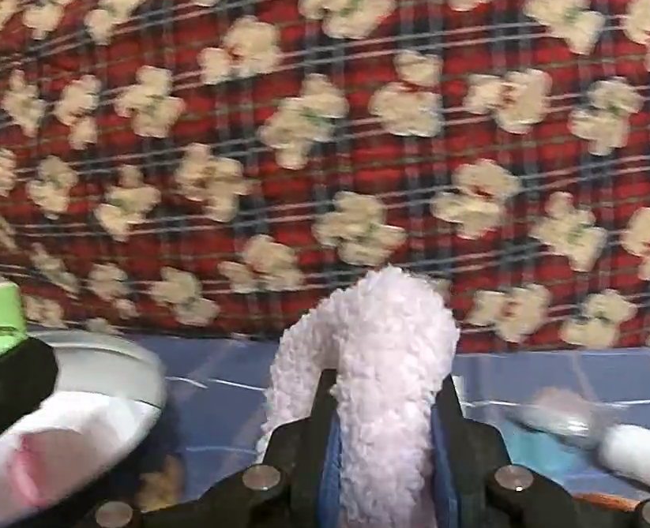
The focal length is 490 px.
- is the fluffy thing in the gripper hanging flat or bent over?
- it's bent over at the top, with a fold drooping to the left.
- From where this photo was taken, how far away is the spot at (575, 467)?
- About 27.1 centimeters.
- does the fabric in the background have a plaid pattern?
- yes, it's a red and dark plaid.
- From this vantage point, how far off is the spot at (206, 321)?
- About 50.7 centimeters.
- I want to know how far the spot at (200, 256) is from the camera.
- About 47.9 centimeters.
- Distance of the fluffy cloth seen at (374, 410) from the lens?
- About 10.1 centimeters.
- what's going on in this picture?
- a gripper is holding a fluffy pale cloth over a blue surface, with a red plaid fabric covered in teddy bears behind it.
